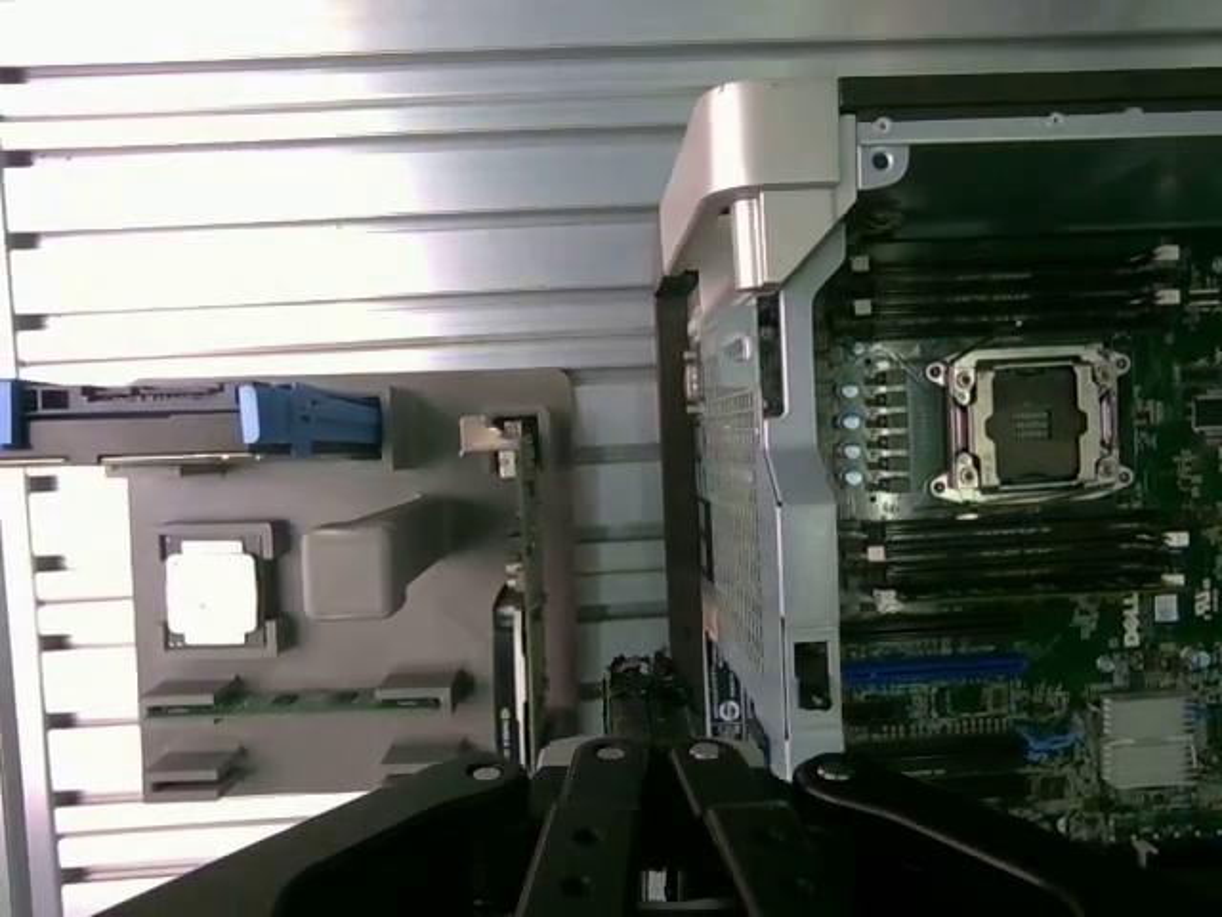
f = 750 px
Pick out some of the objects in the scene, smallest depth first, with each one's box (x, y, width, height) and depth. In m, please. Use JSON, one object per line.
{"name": "open silver computer case", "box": [659, 71, 563, 771], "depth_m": 0.361}
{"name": "green motherboard", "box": [815, 235, 407, 613], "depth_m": 0.362}
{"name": "gray foam tray", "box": [128, 371, 449, 428], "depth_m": 0.373}

